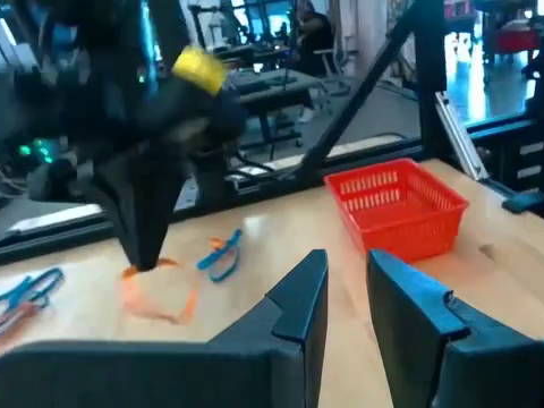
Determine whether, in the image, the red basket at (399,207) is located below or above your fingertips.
Above.
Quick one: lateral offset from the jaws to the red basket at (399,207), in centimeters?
9.5cm right.
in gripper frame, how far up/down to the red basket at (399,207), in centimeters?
10.5cm down.
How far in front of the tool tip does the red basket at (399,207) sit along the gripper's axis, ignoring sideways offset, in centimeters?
34.4cm.
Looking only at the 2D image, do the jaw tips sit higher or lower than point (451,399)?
Higher.
